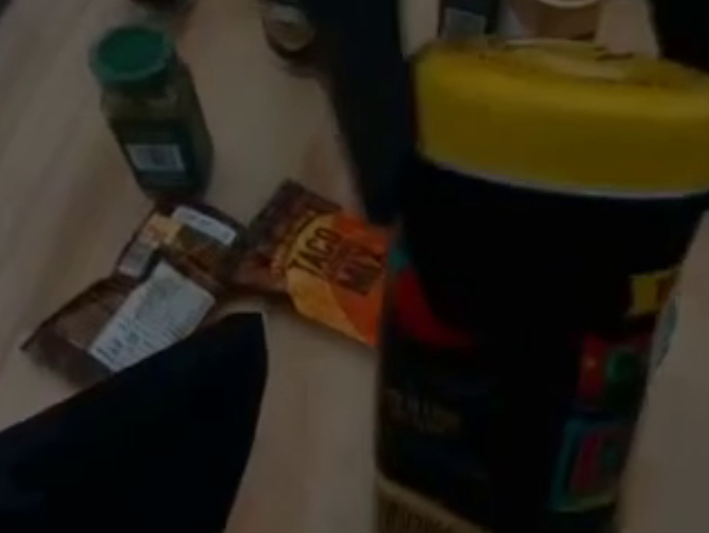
Question: Can you estimate how wide the green lid near (x=135, y=54) actually is, in mm? No need to be exact.
Answer: 43mm

Question: I want to know how far the green lid near (x=135, y=54) is from the brown packet near (x=144, y=305). Answer in mm. No need to be exact.
Answer: 136mm

Question: From the camera, how far is the green lid near (x=135, y=54), in mm? No need to be exact.
Answer: 382mm

